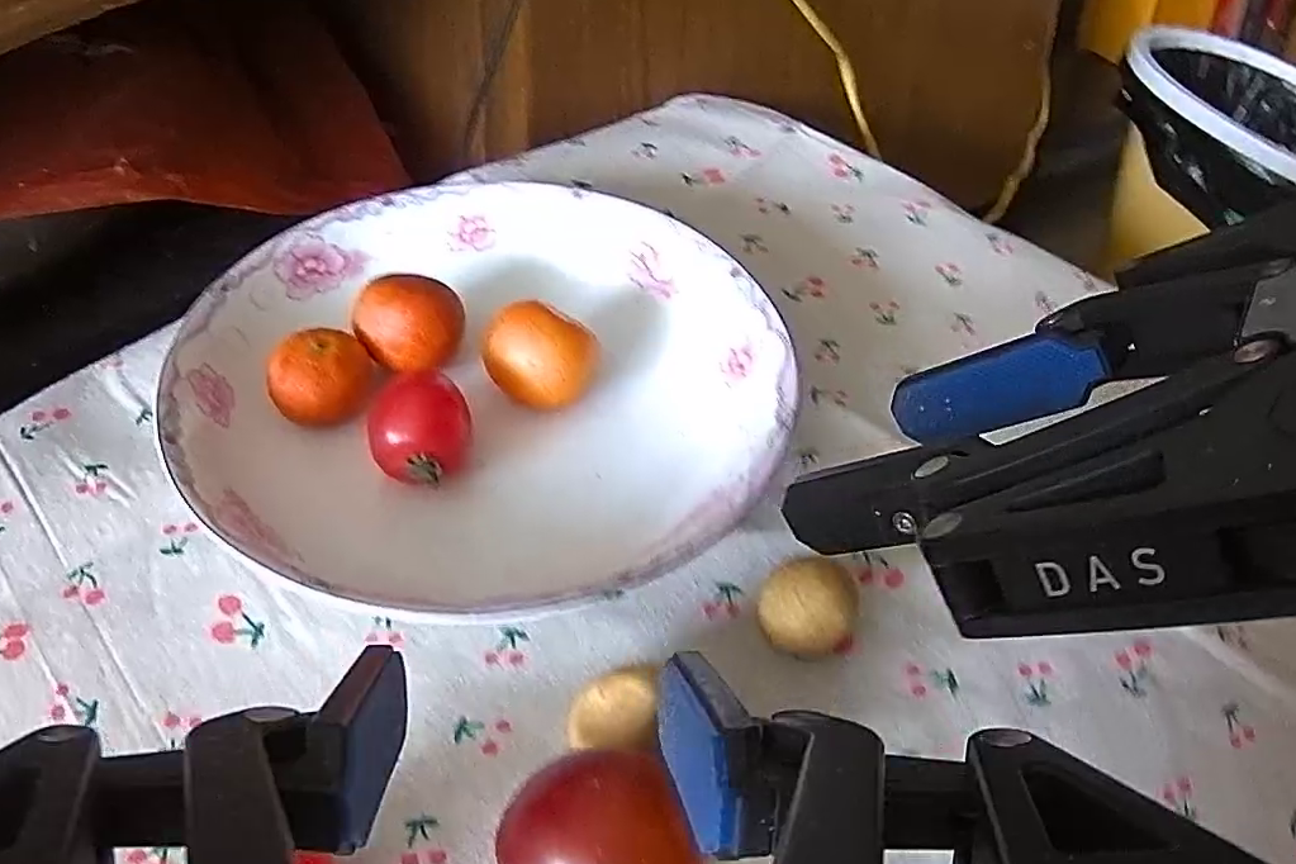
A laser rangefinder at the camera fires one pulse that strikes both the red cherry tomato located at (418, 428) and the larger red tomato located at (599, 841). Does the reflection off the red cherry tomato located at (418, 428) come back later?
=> Yes
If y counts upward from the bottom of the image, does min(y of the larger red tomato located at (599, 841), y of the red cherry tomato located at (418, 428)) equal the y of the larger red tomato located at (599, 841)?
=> Yes
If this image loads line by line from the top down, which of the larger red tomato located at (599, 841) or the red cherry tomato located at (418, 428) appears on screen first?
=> The red cherry tomato
